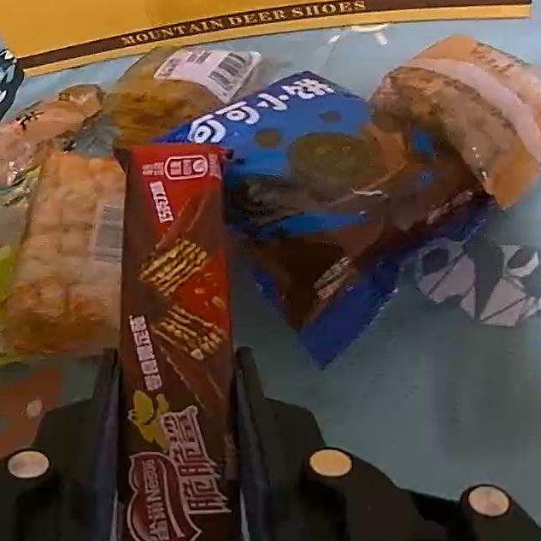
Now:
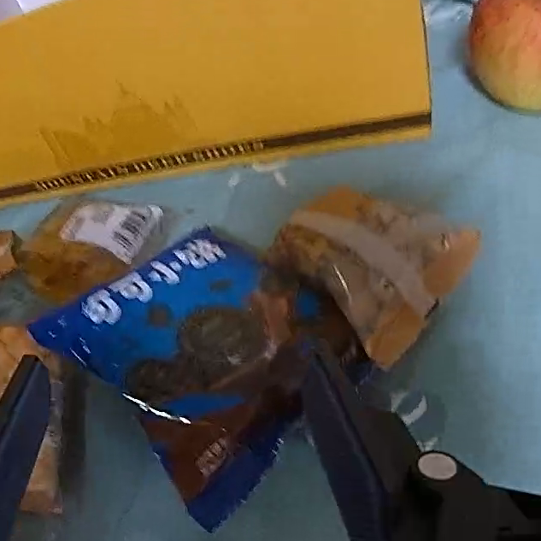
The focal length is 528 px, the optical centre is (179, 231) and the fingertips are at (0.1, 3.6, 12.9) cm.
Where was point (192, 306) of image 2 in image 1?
[302, 131]
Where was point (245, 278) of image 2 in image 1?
[356, 112]
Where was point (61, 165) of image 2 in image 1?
[152, 17]
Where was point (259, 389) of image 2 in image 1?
[380, 212]
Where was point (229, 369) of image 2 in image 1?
[346, 190]
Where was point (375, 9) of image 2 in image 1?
out of view
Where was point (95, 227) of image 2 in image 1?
[192, 67]
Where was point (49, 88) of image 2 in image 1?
out of view
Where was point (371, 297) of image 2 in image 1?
[488, 137]
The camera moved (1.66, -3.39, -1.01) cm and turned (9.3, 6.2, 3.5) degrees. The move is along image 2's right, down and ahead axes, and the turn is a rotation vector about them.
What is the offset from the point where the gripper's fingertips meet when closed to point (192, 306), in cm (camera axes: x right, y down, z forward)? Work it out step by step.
Match in image 1: (302, 131)
Lens distortion: small
With the camera's turn undone = (302, 131) rotated by (-9.3, -6.2, -3.5) degrees = (238, 214)
Disparity in y = 214 − 306 = -92 px
Pixels from centre = 214 − 231 = -17 px
Depth = (focal length × move down − pixels from centre × move ahead) ÷ disparity = (528 × (-3.39) − (-17) × (-1.01)) ÷ (-92) = (-1789.92 − 17.17) ÷ (-92) = -1807.09 ÷ (-92) = 19.6 cm
Right of the camera = (x − centre x) × depth ÷ focal length = (192 − 179) × 19.6 ÷ 528 = 0.5 cm
Down from the camera = (y − centre y) × depth ÷ focal length = (306 − 231) × 19.6 ÷ 528 = 2.8 cm
From the fingertips = (right, down, depth) − fingertips = (0.5, 2.8, 19.6) − (0.1, 3.6, 12.9) = (0.4, -0.8, 6.7) cm
Between the fingers? no
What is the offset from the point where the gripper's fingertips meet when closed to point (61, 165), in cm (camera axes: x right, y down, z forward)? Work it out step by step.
Match in image 1: (152, 17)
Lens distortion: too large to triangulate
Estimated depth ≈ 30.8 cm
Right of the camera ≈ -7.1 cm
Down from the camera ≈ -4.0 cm
From the fingertips = (right, down, depth) − fingertips = (-7.1, -4.0, 30.8) − (0.1, 3.6, 12.9) = (-7.2, -7.6, 17.9) cm
Between the fingers? no
